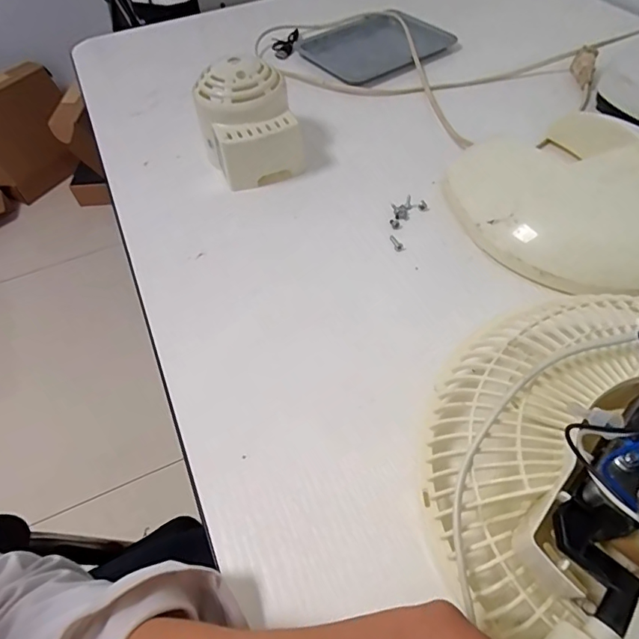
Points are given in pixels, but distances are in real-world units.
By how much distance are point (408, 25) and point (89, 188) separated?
1.225 m

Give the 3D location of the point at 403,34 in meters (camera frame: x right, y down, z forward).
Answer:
(0.104, -0.352, 0.558)

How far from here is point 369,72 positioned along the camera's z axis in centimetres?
52.8

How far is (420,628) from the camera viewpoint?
14.0 cm

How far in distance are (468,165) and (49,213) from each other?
1.484m

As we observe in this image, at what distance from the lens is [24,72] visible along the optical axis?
148.9 centimetres

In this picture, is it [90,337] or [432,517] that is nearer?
[432,517]

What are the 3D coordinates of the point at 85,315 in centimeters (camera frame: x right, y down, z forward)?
(-75.5, -1.3, 146.4)

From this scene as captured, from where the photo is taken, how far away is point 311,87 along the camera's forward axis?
509 mm

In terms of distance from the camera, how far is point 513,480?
20.1cm

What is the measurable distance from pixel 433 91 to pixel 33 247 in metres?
1.394

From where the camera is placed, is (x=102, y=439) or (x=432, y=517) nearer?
(x=432, y=517)

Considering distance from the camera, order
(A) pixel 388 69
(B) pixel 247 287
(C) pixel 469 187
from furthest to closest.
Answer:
(A) pixel 388 69 > (B) pixel 247 287 > (C) pixel 469 187

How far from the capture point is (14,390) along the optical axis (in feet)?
4.895

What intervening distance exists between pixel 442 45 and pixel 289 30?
0.197 m

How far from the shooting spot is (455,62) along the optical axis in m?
0.540

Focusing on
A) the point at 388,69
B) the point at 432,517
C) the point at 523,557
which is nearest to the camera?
the point at 523,557

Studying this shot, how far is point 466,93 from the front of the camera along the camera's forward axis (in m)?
0.491

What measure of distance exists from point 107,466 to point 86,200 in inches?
36.70

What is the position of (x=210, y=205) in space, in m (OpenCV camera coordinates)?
(-0.102, -0.107, 0.424)

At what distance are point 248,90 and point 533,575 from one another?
387 mm

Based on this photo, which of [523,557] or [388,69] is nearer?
[523,557]

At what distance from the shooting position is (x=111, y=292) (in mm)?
1447
